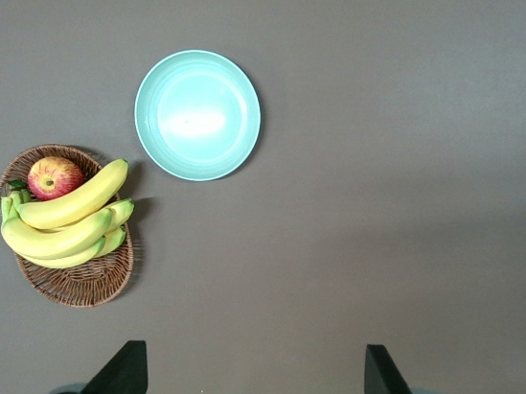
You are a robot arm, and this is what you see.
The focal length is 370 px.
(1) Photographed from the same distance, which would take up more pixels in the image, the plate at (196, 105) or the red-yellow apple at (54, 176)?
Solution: The plate.
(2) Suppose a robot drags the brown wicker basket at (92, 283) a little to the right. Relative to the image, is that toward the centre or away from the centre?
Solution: Toward the centre.
